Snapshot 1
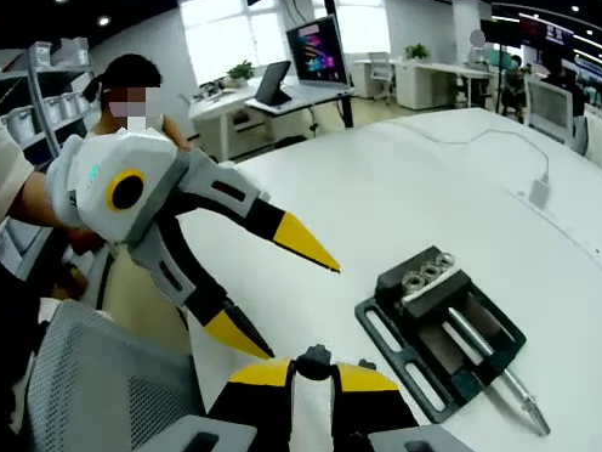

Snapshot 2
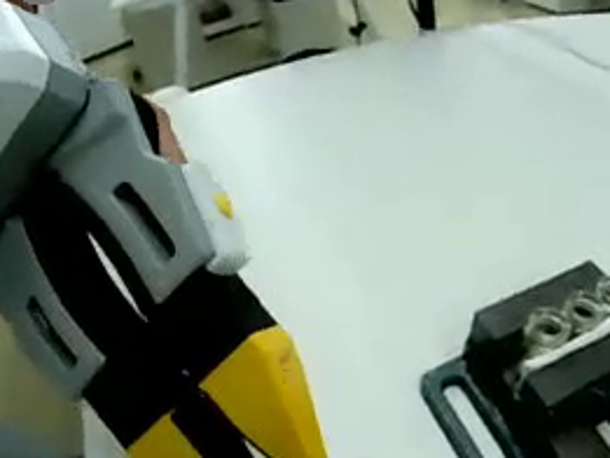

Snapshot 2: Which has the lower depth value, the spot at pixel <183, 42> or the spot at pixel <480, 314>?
the spot at pixel <480, 314>
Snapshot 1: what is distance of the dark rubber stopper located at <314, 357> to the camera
~11 cm
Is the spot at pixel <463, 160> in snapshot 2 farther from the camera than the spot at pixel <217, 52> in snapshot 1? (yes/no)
no
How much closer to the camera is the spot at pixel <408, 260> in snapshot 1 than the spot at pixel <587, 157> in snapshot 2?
14 cm
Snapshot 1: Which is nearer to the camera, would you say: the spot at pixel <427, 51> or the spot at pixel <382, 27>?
the spot at pixel <427, 51>
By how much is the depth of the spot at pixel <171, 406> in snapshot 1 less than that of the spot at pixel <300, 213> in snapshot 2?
18 cm
